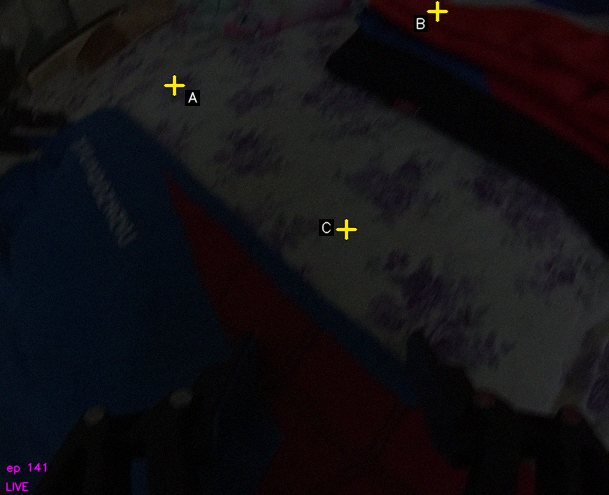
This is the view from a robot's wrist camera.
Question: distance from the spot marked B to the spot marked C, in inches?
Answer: It comes to 6 inches.

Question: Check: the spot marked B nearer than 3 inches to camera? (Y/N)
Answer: N

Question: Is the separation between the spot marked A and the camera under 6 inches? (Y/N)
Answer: N

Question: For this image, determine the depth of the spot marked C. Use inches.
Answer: Roughly 6 inches.

